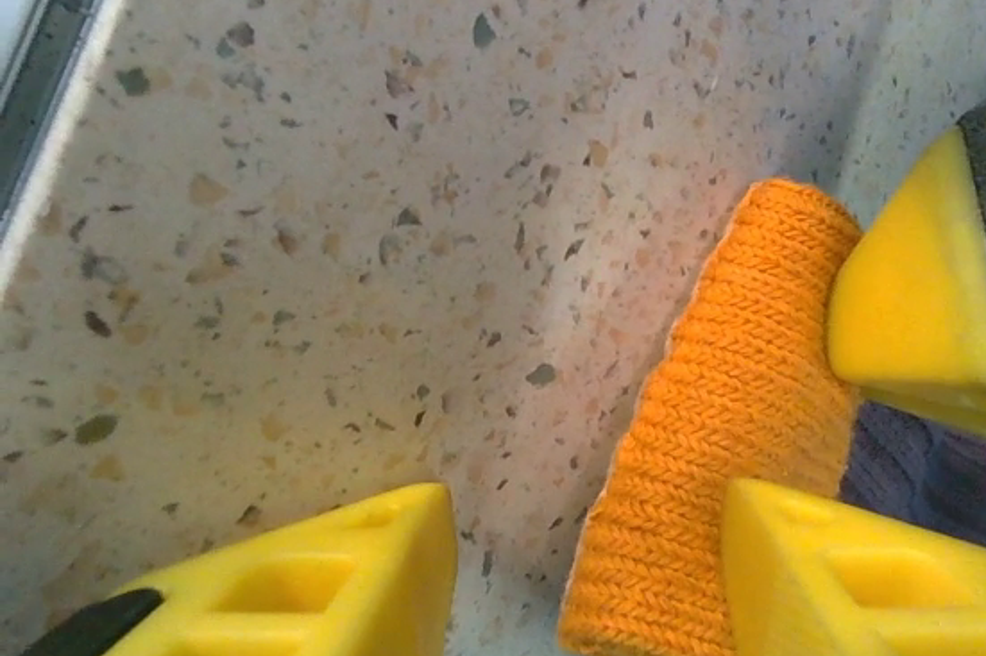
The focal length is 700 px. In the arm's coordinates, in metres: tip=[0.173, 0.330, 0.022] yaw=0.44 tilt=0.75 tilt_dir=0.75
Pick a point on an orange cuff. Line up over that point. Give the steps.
Orange cuff: at (725, 444)
Spot straight below the gripper: (524, 472)
Offset right in the image ≈ 0.024 m
Offset up in the image ≈ 0.003 m
Image right, in the arm's axes = (cos(yaw), sin(yaw)) = (cos(0.44), sin(0.44)) = (0.905, 0.426)
Image up, in the arm's axes = (-sin(yaw), cos(yaw)) = (-0.426, 0.905)
Move = offset right × image right + offset up × image up = 0.024 × (0.905, 0.426) + 0.003 × (-0.426, 0.905) = (0.020, 0.013) m
Goal = tip + move = (0.173, 0.330) + (0.020, 0.013) = (0.193, 0.343) m
Distance to move = √(0.020² + 0.013²) = 0.024 m
Lined up to begin with (within 0.02 m)? 0.024 ≥ 0.02, so no
